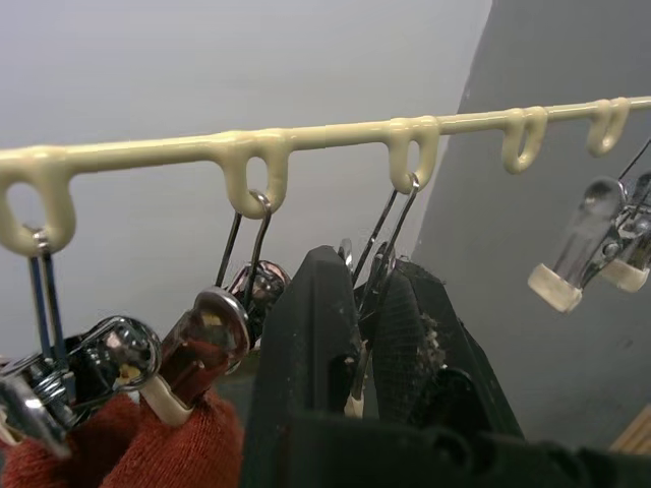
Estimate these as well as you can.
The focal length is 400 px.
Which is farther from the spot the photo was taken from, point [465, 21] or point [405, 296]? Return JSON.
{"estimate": "point [465, 21]"}
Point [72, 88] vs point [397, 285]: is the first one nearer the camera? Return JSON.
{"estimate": false}
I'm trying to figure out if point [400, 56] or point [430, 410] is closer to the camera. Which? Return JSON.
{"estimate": "point [430, 410]"}
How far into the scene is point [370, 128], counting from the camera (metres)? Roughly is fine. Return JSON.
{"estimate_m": 0.09}
